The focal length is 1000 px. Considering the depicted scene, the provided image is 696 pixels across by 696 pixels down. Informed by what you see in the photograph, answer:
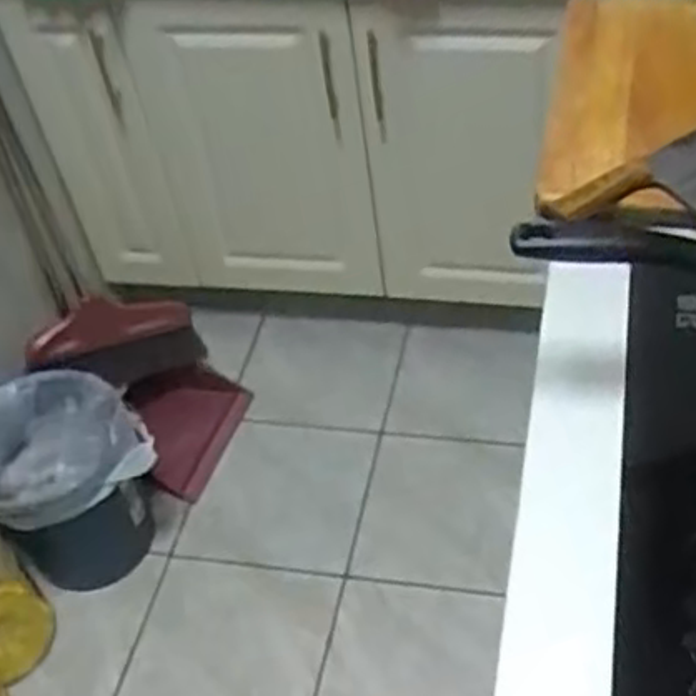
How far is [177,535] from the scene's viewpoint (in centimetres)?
166.2

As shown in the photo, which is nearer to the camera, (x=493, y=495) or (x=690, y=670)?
(x=690, y=670)

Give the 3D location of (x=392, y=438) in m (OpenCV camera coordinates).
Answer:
(0.080, 0.165, 1.797)

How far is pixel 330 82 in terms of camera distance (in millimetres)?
1562

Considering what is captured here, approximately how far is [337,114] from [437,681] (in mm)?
900

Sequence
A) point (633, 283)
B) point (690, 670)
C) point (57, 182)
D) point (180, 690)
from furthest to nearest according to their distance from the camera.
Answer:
point (57, 182) > point (180, 690) > point (633, 283) > point (690, 670)

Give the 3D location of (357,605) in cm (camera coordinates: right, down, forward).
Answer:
(1.5, 41.6, 159.2)

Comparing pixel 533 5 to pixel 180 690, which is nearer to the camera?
pixel 533 5

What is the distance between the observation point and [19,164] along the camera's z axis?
1420 millimetres

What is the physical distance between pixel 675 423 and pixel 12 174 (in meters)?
0.962

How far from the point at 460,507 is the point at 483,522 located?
49 millimetres

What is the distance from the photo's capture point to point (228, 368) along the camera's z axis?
75.80 inches

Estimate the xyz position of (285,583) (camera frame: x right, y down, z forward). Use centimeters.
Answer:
(-10.2, 38.4, 161.3)

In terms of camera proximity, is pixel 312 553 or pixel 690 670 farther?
pixel 312 553

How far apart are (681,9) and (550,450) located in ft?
2.141

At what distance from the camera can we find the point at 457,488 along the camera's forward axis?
170.1 cm

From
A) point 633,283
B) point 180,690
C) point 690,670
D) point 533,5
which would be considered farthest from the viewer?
point 180,690

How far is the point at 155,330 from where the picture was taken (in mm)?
1759

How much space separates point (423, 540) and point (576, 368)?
0.896 m

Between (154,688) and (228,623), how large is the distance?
147mm

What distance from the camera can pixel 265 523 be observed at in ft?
5.402

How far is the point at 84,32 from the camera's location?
1.434 metres

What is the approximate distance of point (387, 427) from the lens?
182.1 centimetres
